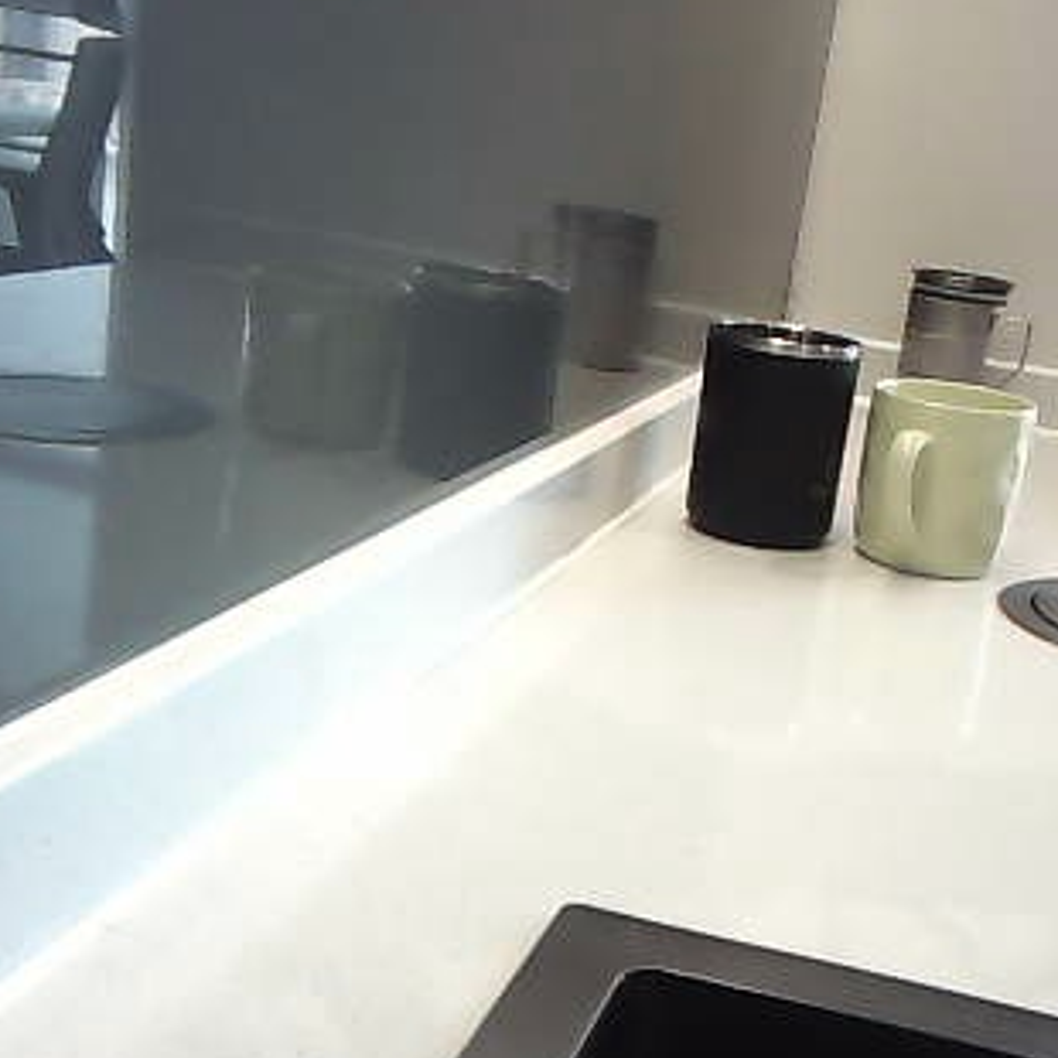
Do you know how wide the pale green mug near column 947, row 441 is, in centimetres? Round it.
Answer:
8
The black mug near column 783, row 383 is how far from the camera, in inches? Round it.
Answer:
31
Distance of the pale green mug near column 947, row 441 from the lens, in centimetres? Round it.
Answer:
78
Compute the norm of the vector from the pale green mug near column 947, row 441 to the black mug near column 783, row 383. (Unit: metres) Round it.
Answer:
0.09
